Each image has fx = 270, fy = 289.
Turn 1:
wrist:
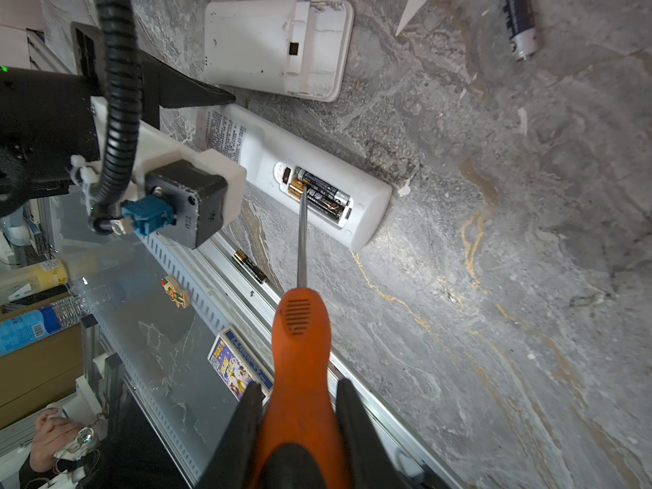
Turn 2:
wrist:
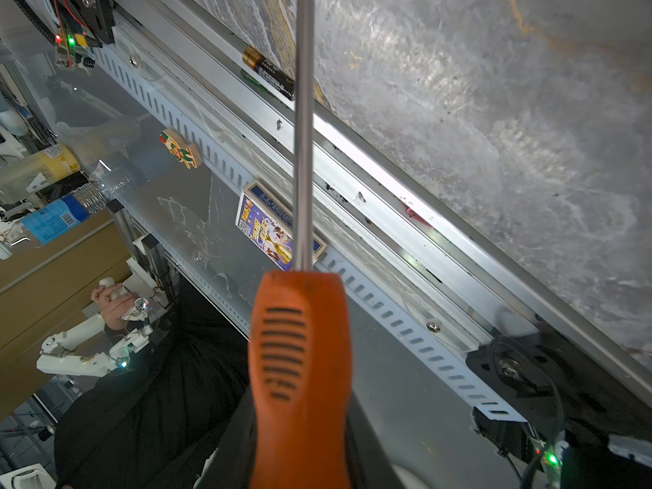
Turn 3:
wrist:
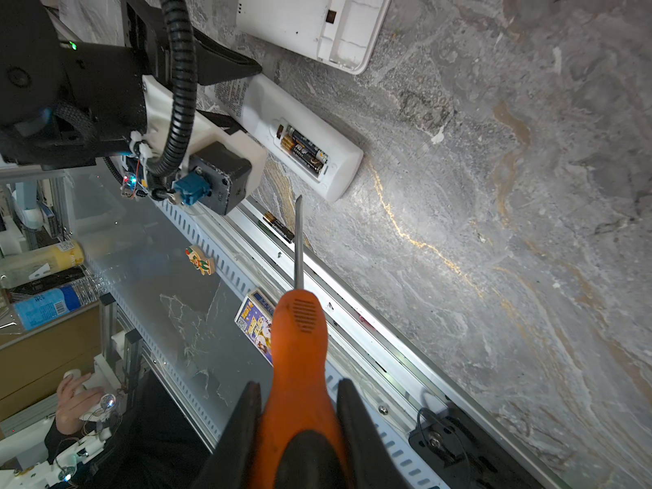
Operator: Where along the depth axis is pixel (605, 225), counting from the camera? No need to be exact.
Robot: Approx. 0.18 m
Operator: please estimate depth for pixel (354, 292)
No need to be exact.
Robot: Approx. 0.28 m
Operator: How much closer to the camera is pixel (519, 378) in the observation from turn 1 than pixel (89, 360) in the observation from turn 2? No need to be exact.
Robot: 0.43 m
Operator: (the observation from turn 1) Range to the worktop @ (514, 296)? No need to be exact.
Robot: Approx. 0.17 m
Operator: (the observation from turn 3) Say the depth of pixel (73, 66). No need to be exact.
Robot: Approx. 0.14 m
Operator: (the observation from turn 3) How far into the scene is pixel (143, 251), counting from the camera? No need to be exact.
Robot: Approx. 0.48 m
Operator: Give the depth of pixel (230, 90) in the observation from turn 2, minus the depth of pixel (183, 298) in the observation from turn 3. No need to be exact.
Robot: -0.24 m
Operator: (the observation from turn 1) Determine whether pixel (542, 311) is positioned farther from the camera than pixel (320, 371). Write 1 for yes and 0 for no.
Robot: 1
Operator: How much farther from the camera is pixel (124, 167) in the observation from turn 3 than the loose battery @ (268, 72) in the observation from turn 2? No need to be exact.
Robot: 0.25 m
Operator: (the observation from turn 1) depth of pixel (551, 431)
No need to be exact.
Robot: Approx. 0.18 m
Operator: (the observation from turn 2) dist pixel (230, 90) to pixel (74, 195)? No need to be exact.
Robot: Approx. 0.58 m
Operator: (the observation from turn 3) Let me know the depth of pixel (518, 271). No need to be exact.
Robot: Approx. 0.21 m
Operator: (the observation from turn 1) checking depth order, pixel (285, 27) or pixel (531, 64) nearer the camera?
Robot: Pixel (531, 64)
